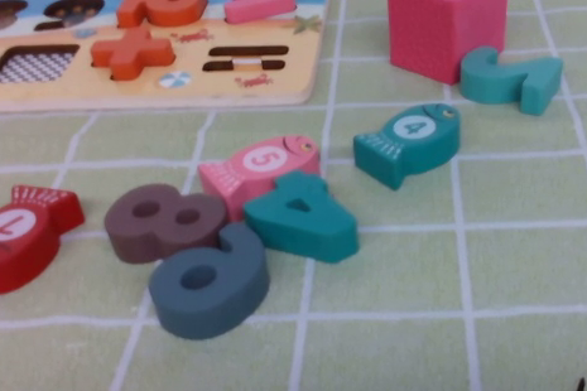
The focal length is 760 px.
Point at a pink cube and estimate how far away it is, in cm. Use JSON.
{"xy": [446, 4], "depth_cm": 35.6}
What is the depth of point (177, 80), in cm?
38.5
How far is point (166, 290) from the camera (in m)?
0.263
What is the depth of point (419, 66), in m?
0.390
